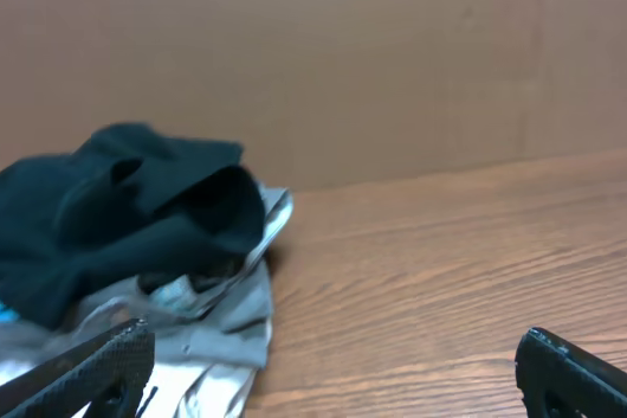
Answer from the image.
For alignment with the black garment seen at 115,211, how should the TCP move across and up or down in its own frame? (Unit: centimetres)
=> 16.6 cm to the left / 5.6 cm down
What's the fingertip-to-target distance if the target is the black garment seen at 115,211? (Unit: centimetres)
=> 25.2 cm
